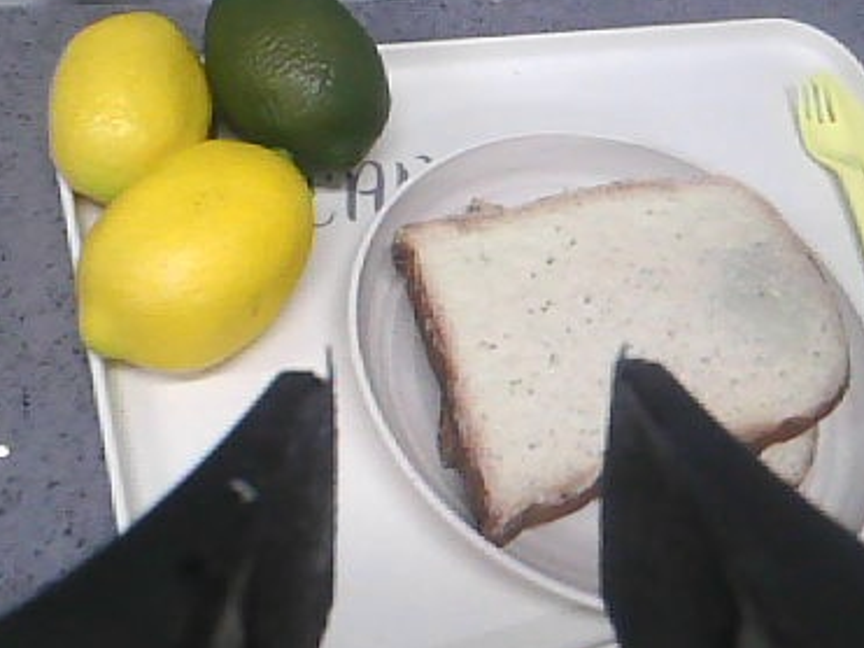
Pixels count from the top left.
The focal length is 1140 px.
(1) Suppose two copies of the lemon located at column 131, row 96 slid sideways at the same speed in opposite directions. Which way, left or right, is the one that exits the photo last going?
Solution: right
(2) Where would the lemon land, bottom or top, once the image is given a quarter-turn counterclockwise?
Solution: bottom
